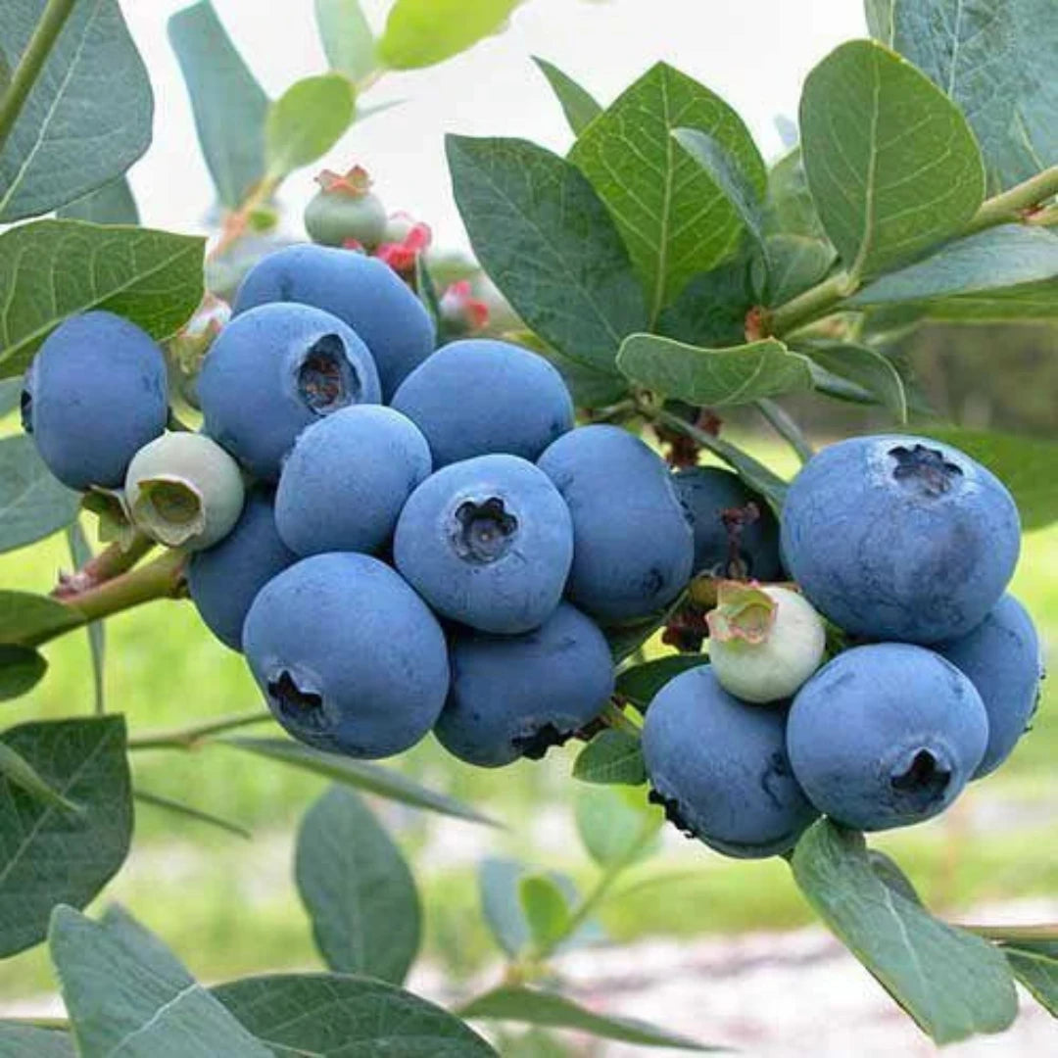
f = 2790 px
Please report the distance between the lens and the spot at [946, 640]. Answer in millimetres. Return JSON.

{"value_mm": 226}

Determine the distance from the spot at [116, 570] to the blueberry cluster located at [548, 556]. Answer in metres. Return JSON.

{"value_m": 0.06}

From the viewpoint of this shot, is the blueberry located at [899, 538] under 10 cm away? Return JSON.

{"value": false}

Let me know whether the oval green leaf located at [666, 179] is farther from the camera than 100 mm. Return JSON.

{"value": true}

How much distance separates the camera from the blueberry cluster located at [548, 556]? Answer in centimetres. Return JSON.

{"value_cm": 22}

